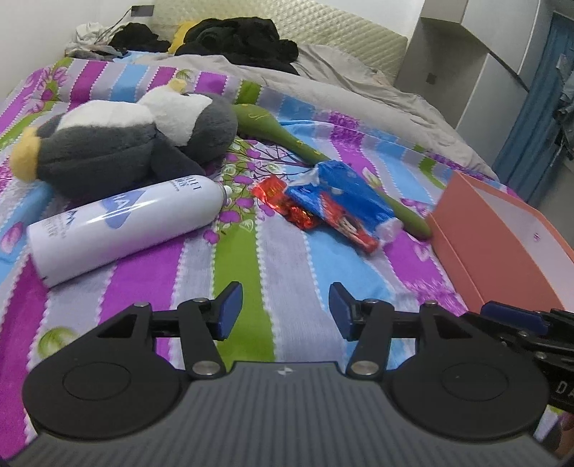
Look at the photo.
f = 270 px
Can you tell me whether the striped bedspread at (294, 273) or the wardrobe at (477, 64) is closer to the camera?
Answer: The nearer one is the striped bedspread.
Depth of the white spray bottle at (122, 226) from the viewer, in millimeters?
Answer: The white spray bottle at (122, 226) sits about 205 mm away.
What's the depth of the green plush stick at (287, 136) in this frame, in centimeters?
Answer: 47.6 cm from the camera.
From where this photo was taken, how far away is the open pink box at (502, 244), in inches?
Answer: The camera is 9.7 in from the open pink box at (502, 244).
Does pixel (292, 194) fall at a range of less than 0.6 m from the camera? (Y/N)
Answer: Y
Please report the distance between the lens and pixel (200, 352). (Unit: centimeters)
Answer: It's roughly 6.6 cm from the lens.
